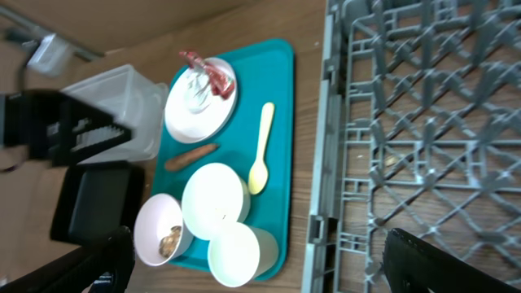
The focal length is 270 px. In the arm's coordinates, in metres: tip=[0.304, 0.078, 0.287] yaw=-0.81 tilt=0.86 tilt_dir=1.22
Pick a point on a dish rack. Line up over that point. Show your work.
Dish rack: pixel (417, 168)
Where the gripper would land: (362, 236)
Gap right in the picture ≈ 0.073 m
Gap up in the picture ≈ 0.080 m
Picture right, in the arm's axes = (cos(yaw), sin(yaw)) = (cos(-0.81), sin(-0.81)) = (0.689, -0.724)
Picture up, in the arm's axes = (-sin(yaw), cos(yaw)) = (0.724, 0.689)
Move = gap right × picture right + gap up × picture up = 0.073 × (0.689, -0.724) + 0.080 × (0.724, 0.689) = (0.108, 0.002) m
New position = tip + move = (0.304, 0.078) + (0.108, 0.002) = (0.412, 0.080) m
Length of the move = √(0.108² + 0.002²) = 0.108 m
Lined up before the move (within 0.02 m)? 0.108 ≥ 0.02, so no
